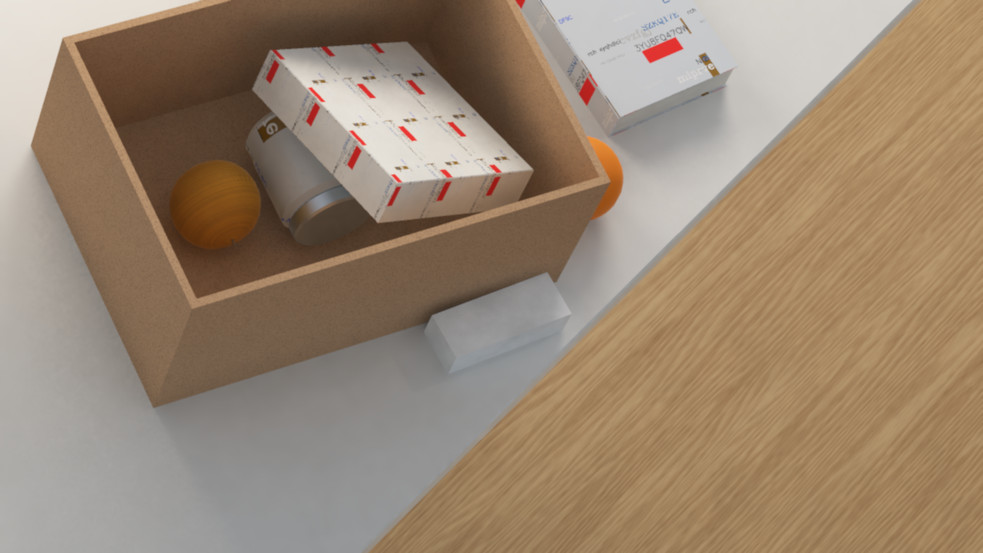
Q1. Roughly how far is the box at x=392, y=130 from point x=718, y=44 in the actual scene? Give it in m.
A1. 0.40 metres.

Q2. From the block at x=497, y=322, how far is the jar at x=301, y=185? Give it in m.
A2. 0.20 metres.

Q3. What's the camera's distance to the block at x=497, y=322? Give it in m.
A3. 3.36 metres.

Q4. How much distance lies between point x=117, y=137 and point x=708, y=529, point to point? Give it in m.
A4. 1.16 metres.

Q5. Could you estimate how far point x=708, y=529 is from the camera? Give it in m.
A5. 4.16 metres.

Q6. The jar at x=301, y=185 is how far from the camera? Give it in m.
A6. 3.33 metres.

